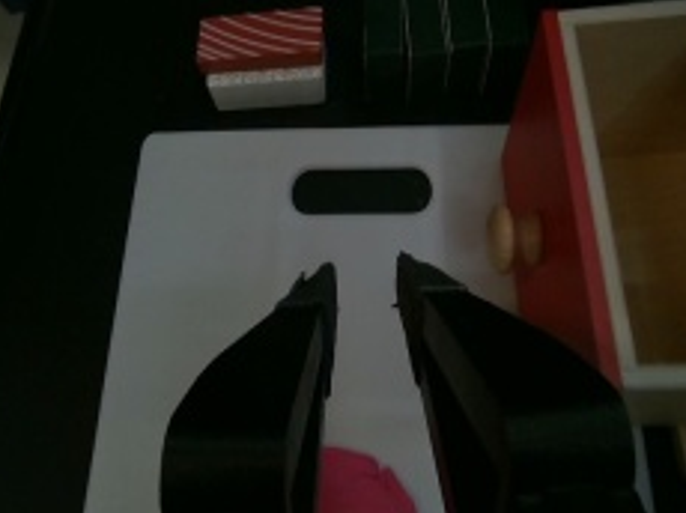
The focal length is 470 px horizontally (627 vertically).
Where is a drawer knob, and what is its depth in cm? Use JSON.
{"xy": [514, 243], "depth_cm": 21.7}
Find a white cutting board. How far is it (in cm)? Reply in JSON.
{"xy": [216, 240], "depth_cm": 28.6}
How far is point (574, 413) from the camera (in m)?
0.072
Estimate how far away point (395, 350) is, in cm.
25.4
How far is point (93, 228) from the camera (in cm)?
29.7
